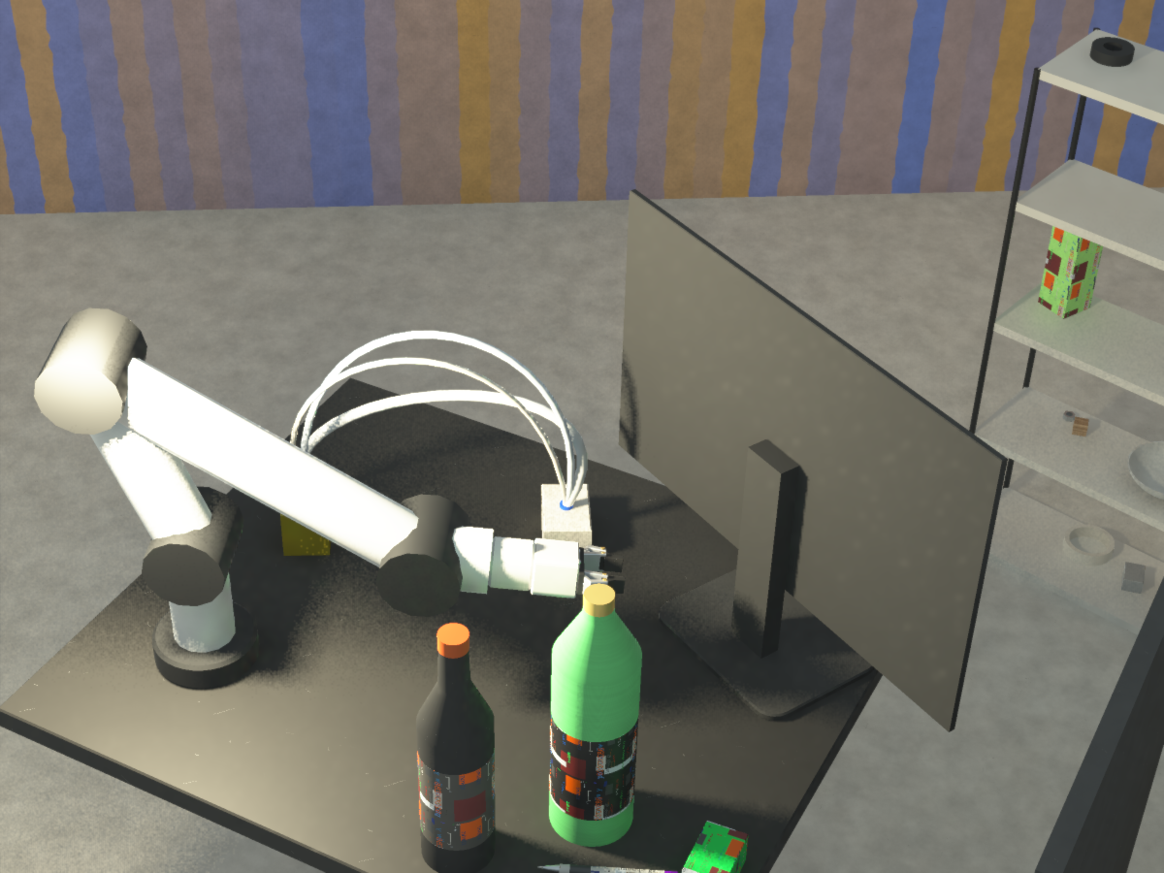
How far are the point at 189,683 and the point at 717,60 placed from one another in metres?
2.71

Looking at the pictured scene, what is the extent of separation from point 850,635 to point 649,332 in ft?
1.36

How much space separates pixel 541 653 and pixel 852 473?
453mm

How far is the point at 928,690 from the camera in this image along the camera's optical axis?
2043mm

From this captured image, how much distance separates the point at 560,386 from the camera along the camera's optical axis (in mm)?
4145

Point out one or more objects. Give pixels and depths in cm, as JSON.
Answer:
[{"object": "bottle", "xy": [456, 763], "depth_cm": 190.3}]

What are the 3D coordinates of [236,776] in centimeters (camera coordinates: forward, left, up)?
(210.4, 36.8, -36.2)

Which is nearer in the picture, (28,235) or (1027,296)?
(1027,296)

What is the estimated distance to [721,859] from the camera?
197.7 cm

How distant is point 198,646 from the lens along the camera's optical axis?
2.20 m

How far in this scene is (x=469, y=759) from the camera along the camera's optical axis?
1904 millimetres

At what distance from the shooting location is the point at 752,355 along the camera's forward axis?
2.10 meters

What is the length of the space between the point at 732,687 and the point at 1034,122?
2.85m

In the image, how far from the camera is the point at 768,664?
2.24 m

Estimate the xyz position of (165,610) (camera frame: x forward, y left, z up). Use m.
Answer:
(2.305, 0.485, -0.203)

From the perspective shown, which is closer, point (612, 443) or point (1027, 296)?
point (1027, 296)

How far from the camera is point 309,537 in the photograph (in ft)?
7.77

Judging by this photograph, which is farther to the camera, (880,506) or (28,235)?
(28,235)
